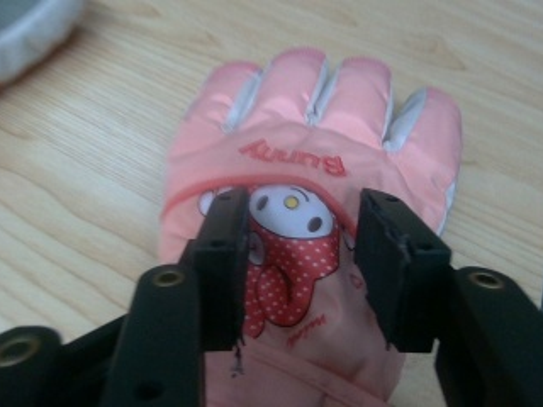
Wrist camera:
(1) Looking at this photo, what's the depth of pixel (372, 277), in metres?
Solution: 0.088 metres
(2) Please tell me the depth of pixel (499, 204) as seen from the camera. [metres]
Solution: 0.174 metres
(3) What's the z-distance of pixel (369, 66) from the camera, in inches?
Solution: 5.8 inches
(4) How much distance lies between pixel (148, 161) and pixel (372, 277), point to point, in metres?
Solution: 0.110 metres
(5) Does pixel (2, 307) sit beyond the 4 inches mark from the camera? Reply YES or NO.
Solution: YES
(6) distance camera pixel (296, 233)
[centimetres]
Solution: 9.0 centimetres
